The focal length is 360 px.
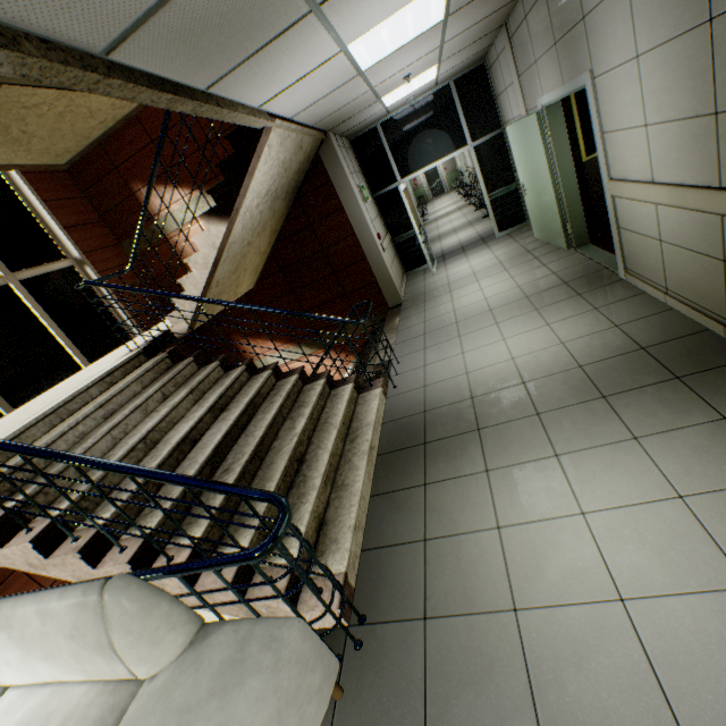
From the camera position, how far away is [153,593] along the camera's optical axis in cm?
184

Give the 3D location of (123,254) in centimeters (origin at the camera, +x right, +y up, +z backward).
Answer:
(-510, 230, -772)

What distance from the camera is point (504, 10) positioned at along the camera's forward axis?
4598 millimetres

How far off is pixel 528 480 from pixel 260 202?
4.76 meters

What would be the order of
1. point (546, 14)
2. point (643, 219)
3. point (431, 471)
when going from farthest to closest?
point (546, 14)
point (643, 219)
point (431, 471)

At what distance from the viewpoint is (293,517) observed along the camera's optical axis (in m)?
2.76

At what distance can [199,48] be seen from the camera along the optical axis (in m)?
2.19

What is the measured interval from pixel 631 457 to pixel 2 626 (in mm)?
3874

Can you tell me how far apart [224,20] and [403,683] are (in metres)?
3.73

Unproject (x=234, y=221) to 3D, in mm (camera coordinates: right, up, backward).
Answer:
(-1642, 1801, -4629)

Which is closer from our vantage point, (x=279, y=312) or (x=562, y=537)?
(x=562, y=537)

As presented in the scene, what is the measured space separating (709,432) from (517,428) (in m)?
1.16

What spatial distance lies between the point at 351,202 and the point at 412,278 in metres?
2.65

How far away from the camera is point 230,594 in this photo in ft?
7.46

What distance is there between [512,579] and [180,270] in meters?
8.15

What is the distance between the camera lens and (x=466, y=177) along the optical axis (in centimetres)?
1800

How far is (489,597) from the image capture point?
6.63 ft

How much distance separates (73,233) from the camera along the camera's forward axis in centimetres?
685

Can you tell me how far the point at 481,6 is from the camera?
401 centimetres

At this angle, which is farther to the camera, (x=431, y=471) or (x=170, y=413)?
(x=170, y=413)

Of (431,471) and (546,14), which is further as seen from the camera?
(546,14)

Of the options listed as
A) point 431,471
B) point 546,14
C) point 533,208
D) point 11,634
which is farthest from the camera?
point 533,208

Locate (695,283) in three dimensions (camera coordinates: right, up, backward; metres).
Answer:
(2.75, 0.66, -3.00)
